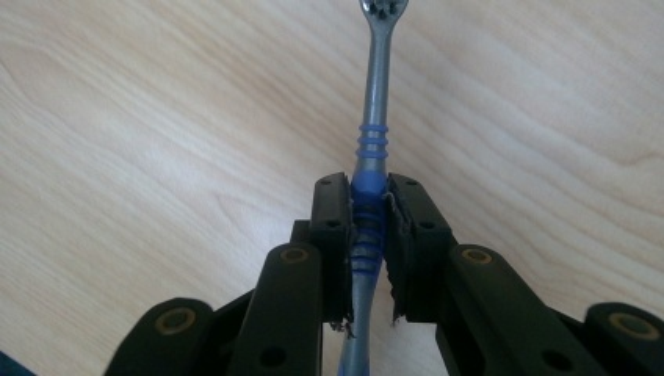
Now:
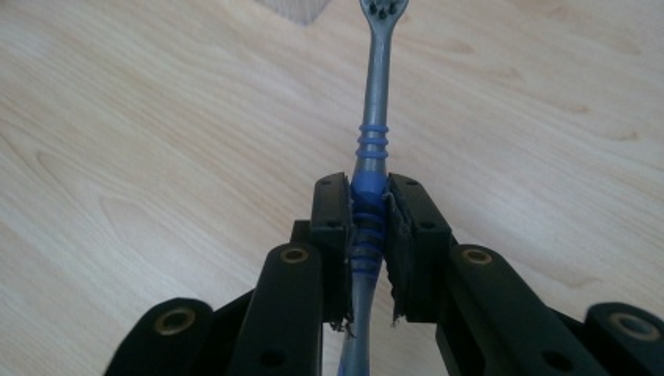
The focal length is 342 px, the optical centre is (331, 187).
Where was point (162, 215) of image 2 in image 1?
[81, 67]
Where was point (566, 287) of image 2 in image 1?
[616, 165]
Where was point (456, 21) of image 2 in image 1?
out of view
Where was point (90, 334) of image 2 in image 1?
[16, 217]
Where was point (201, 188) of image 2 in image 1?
[130, 29]
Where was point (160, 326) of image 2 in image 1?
on the gripper
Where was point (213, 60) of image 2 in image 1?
out of view
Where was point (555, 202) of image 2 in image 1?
[627, 50]
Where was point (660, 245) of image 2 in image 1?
out of view
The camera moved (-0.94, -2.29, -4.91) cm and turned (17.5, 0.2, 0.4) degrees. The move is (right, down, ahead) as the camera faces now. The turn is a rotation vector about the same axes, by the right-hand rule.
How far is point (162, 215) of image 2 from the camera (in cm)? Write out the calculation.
Same point in image 1: (81, 67)
Lens distortion: small
Without the rotation = (81, 67) rotated by (-17.5, -0.2, -0.4) degrees = (93, 178)
Shift in x = 93 - 162 = -69 px
Pixels from centre = 93 - 331 = -238 px
Depth = (focal length * move right - pixels from centre * move ahead) / shift = (342 * (-0.94) - (-238) * (-4.91)) / (-69) = (-321.48 - 1168.58) / (-69) = -1490.06 / (-69) = 21.6 cm
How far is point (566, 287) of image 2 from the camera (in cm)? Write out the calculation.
Same point in image 1: (616, 165)
Lens distortion: small
Without the rotation = (616, 165) rotated by (-17.5, -0.2, -0.4) degrees = (622, 269)
Shift in x = 622 - 566 = 56 px
Pixels from centre = 622 - 331 = 291 px
Depth = (focal length * move right - pixels from centre * move ahead) / shift = (342 * (-0.94) - 291 * (-4.91)) / 56 = (-321.48 - (-1428.81)) / 56 = 1107.33 / 56 = 19.8 cm
